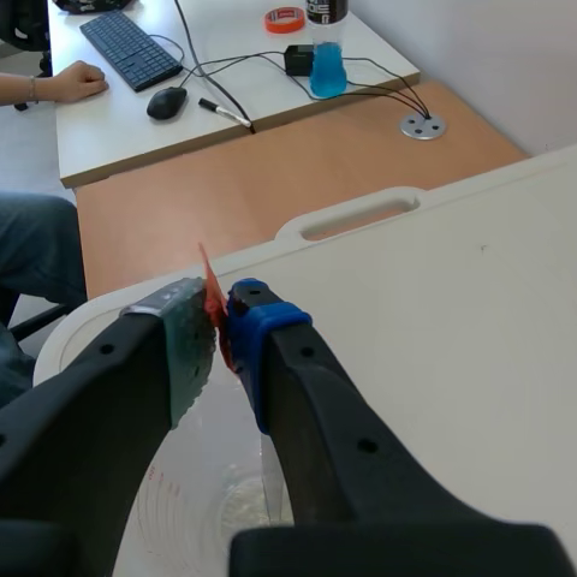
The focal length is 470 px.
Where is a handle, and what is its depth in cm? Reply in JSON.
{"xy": [357, 213], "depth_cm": 40.0}
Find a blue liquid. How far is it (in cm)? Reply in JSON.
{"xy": [327, 78], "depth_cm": 85.6}
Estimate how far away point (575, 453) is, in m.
0.258
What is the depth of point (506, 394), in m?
0.283
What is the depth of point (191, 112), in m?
0.892
